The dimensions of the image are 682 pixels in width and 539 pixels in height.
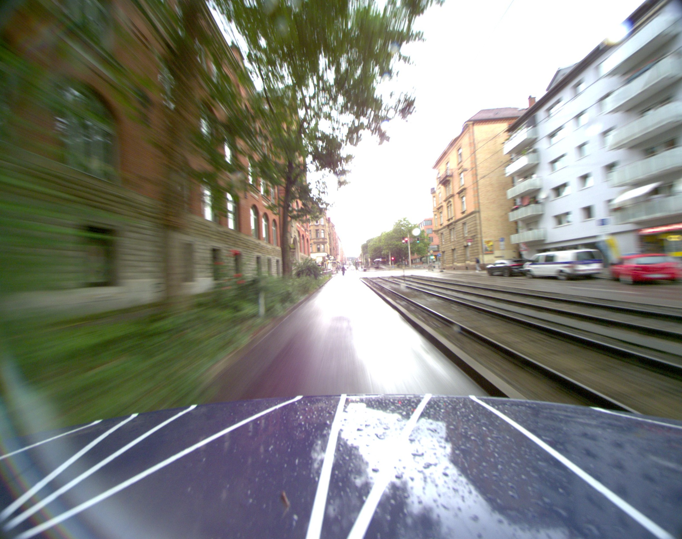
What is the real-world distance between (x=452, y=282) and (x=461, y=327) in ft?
73.9

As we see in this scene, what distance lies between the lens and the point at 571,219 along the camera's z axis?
2276 centimetres

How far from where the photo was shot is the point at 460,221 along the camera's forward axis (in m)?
37.5

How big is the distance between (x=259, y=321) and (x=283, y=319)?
2.15ft

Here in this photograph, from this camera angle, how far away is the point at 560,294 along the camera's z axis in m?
16.6

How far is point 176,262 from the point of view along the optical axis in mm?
5076

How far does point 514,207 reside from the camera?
32383 mm

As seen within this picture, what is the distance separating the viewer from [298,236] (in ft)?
105

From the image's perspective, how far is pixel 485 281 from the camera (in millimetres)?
28029

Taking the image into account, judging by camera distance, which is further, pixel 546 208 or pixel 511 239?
pixel 511 239

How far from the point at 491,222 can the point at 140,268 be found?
36.2 meters

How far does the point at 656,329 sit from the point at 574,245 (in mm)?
20786

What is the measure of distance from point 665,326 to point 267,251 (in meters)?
22.8

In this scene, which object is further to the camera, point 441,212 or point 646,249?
point 441,212

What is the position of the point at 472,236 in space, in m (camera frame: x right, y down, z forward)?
(17.98, -4.58, 34.03)

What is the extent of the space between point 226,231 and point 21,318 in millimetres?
15420

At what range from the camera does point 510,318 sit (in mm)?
9900

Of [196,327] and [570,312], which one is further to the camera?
[570,312]

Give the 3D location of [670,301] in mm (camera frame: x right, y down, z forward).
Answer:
(14824, 1432, 11077)

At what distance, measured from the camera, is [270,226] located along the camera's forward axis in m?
24.8

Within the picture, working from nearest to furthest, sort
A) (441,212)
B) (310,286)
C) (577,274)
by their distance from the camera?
1. (310,286)
2. (577,274)
3. (441,212)

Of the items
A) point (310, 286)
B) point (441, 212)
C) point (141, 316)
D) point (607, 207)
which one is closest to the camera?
point (141, 316)

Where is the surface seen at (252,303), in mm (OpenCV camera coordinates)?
(-2502, 952, 7084)
